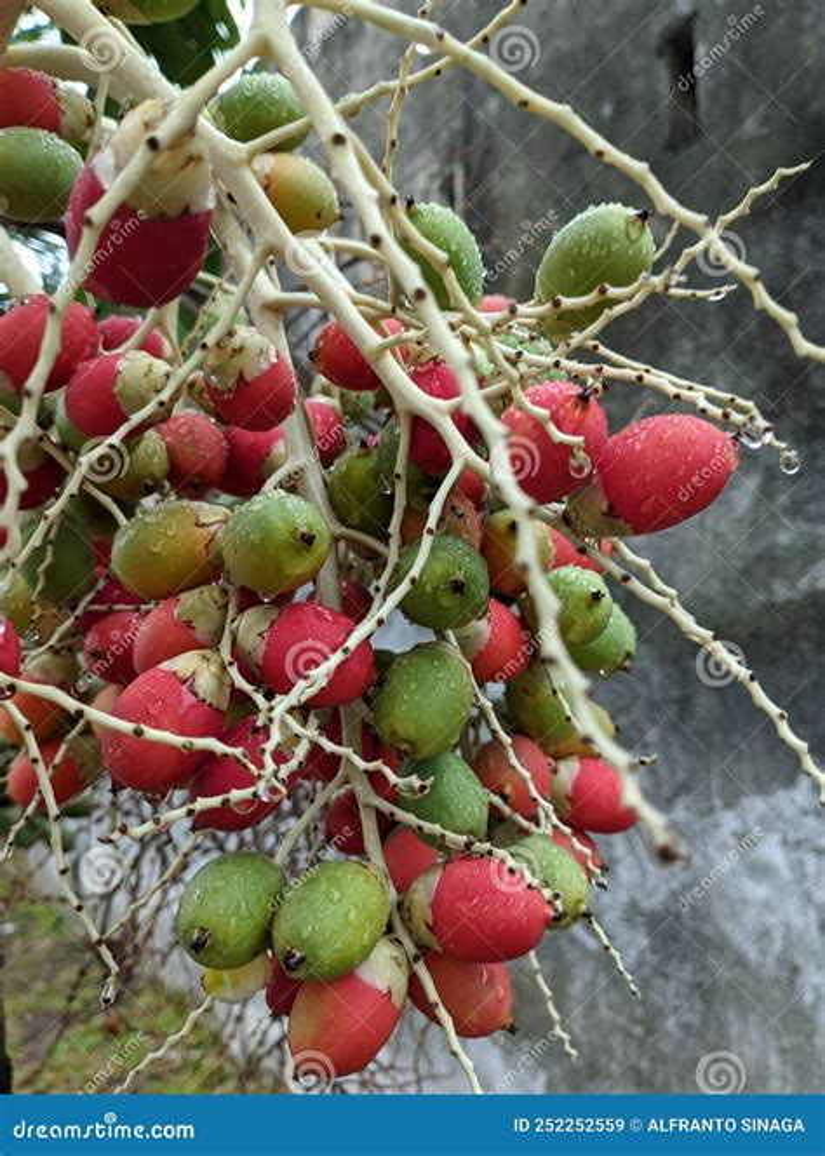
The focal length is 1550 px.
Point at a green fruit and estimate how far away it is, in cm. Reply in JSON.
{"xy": [594, 262], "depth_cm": 28.9}
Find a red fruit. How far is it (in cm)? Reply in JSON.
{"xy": [148, 215], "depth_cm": 23.0}
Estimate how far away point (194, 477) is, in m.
0.307
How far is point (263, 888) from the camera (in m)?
0.273
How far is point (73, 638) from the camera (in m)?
0.324
